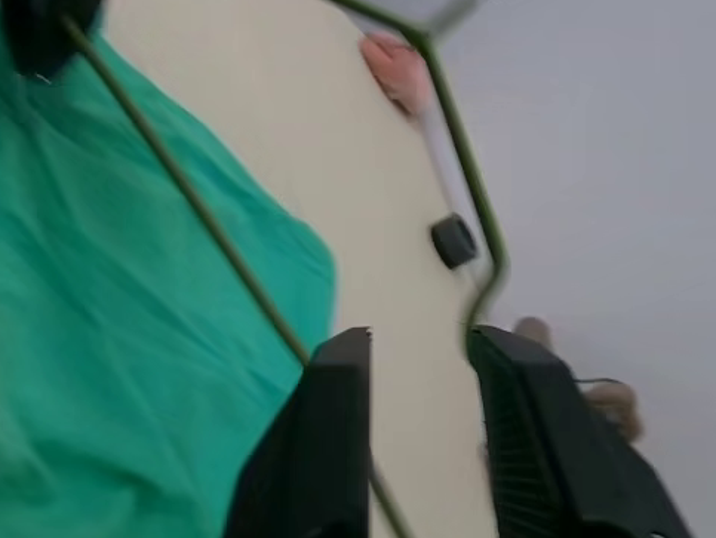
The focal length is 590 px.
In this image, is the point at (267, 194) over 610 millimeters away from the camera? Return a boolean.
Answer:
false
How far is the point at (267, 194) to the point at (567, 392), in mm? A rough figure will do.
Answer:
416 millimeters
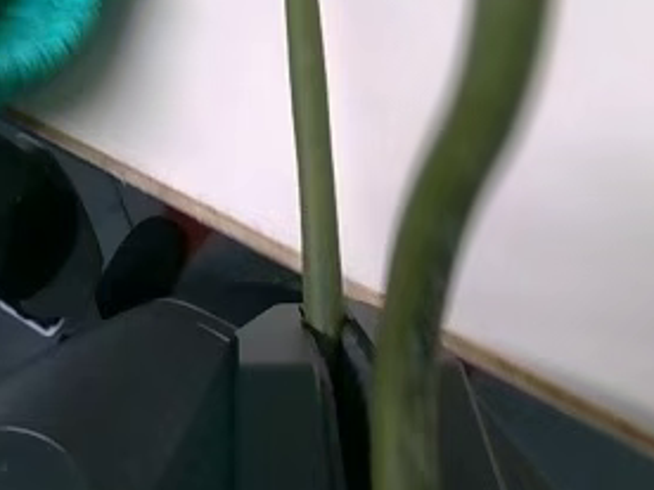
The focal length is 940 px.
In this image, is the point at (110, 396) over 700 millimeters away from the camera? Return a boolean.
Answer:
false
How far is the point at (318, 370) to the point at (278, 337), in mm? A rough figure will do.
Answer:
6 millimeters
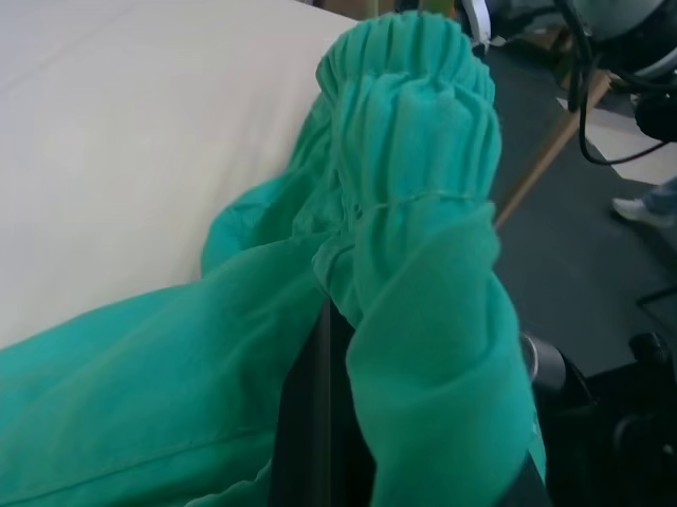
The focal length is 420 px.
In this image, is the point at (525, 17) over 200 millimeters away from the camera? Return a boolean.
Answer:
true
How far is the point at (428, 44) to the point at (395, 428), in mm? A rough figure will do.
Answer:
71 millimeters
